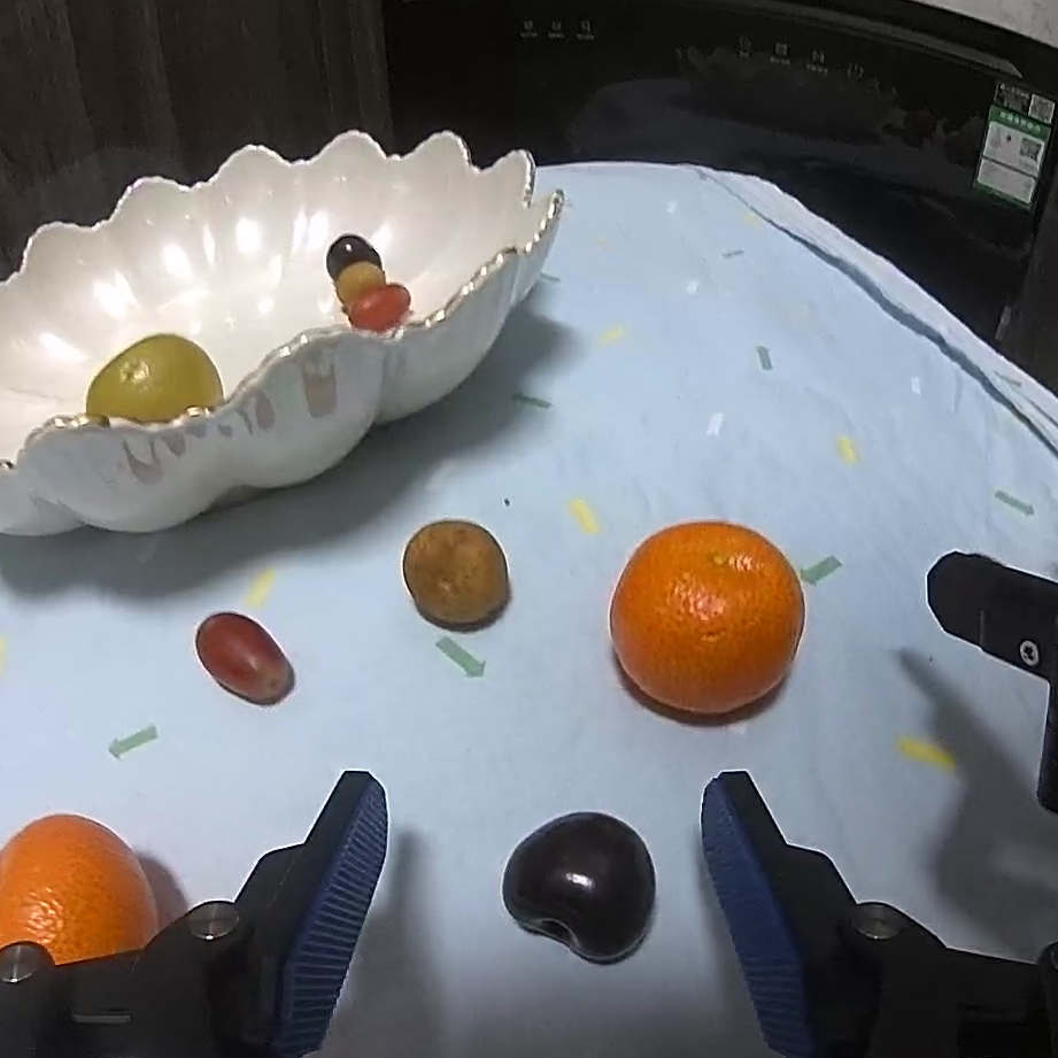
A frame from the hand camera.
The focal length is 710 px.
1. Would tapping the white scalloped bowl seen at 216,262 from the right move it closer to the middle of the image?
no
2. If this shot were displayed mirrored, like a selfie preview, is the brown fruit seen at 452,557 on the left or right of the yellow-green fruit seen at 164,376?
left
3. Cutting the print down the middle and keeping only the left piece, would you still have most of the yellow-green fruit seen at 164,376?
yes
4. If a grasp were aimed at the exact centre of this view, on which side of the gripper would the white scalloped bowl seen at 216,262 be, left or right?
left
